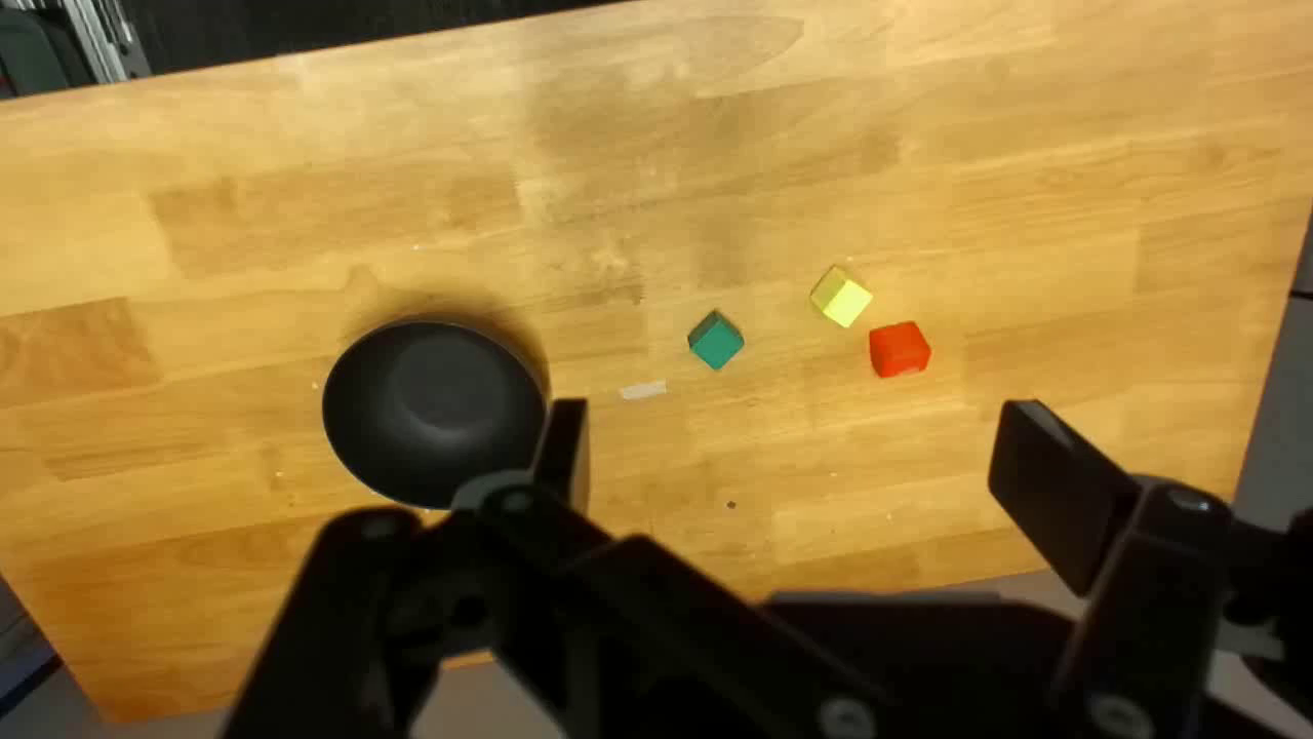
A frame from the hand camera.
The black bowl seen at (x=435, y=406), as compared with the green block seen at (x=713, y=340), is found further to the left in the image.
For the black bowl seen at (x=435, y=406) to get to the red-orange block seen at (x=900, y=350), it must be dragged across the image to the right.
